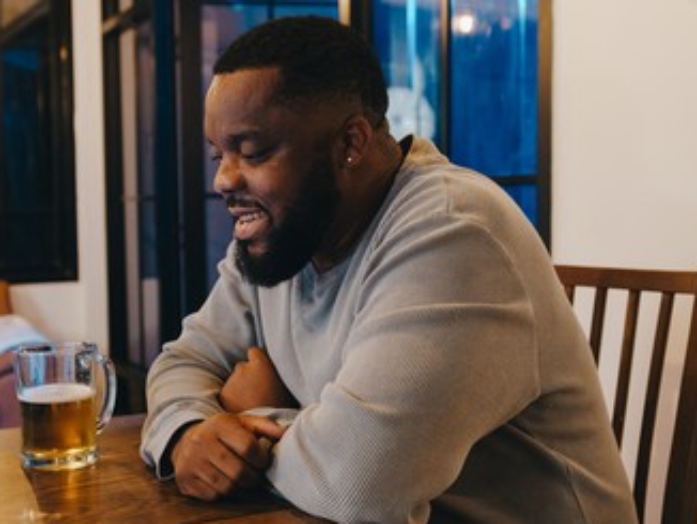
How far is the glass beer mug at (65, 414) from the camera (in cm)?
98.8
